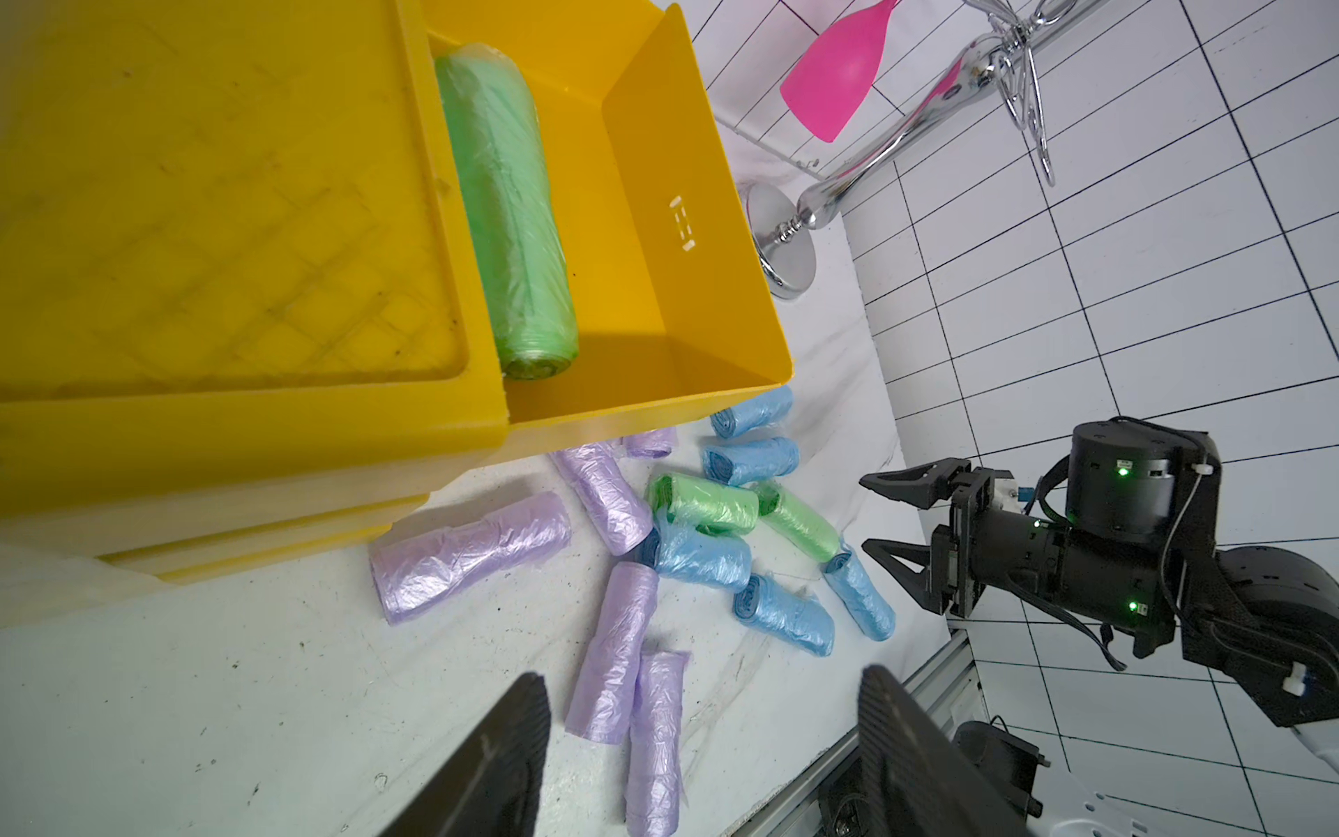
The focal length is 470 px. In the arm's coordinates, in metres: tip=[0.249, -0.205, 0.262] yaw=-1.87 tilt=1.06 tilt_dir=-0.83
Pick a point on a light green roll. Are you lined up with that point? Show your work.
Light green roll: pixel (704, 503)
Spot straight below the gripper: (402, 646)
Error right in the picture ≈ 0.203 m
Error up in the picture ≈ 0.100 m
Picture right, in the arm's axes = (cos(yaw), sin(yaw)) = (cos(-1.87), sin(-1.87)) = (-0.295, -0.956)
Picture up, in the arm's axes = (-sin(yaw), cos(yaw)) = (0.956, -0.295)
Move = error right × picture right + error up × picture up = 0.203 × (-0.295, -0.956) + 0.100 × (0.956, -0.295) = (0.036, -0.224) m
Goal = tip + move = (0.249, -0.205) + (0.036, -0.224) = (0.285, -0.429) m
Length of the move = √(0.036² + (-0.224)²) = 0.227 m
Lined up (within 0.02 m)? 0.227 ≥ 0.02, so no
